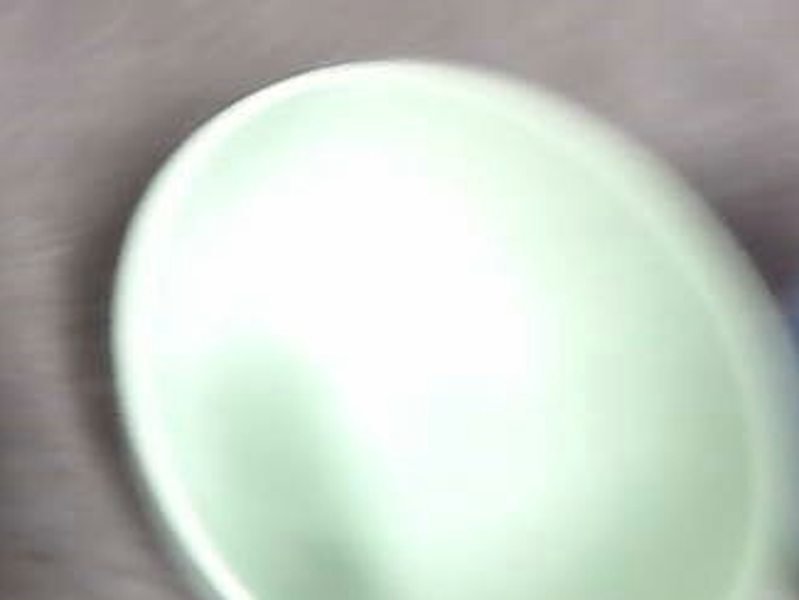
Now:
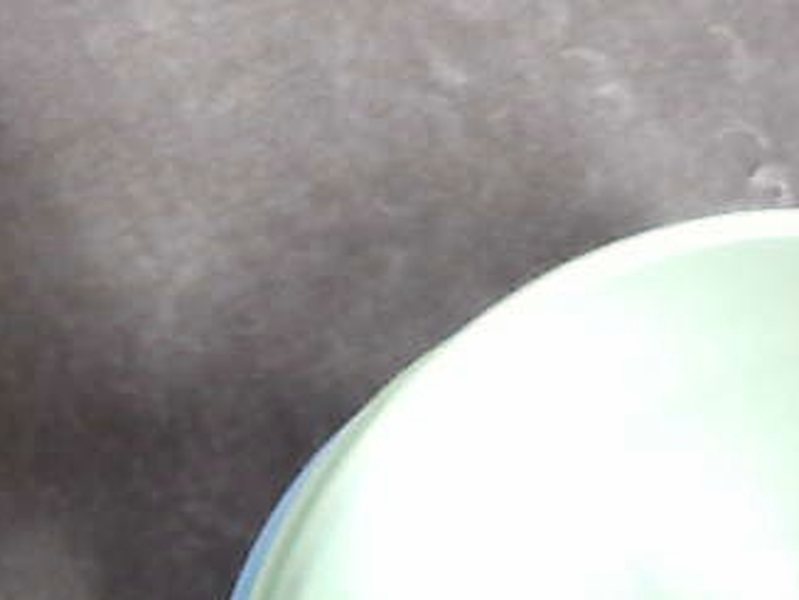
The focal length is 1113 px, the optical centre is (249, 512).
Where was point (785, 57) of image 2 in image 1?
out of view
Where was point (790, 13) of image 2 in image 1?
out of view
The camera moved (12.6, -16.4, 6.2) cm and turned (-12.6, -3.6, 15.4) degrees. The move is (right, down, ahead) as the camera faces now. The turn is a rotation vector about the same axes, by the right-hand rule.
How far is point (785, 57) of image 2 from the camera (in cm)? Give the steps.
Same point in image 1: out of view, so can't triangulate
Depth by eye ≈ 26.2 cm
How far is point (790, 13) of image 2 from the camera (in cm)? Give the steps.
Same point in image 1: out of view, so can't triangulate
Depth by eye ≈ 26.4 cm
